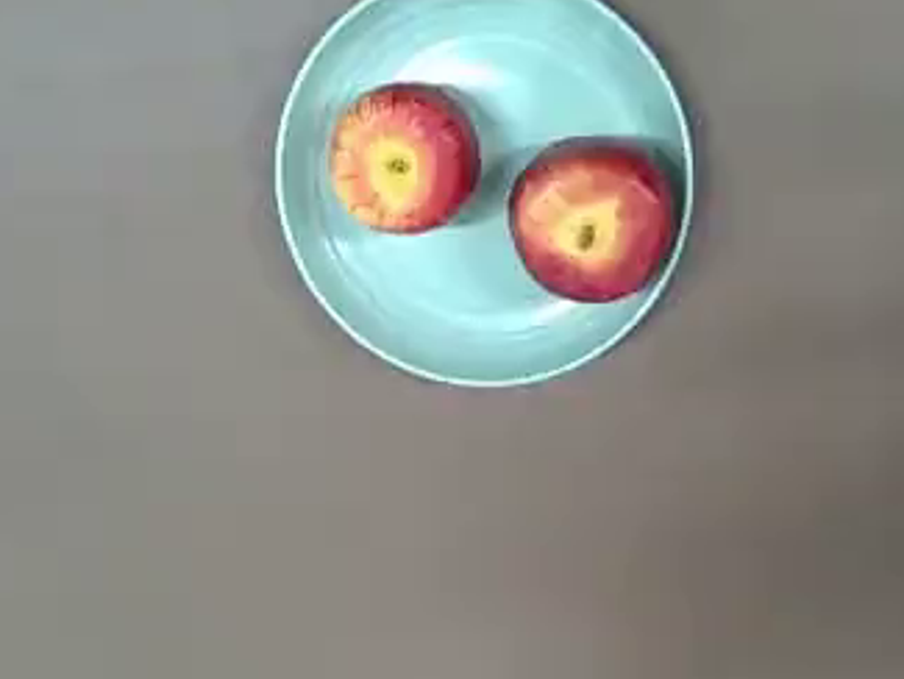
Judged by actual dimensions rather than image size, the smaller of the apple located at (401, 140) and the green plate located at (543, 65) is the apple.
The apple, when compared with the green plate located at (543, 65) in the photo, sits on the left.
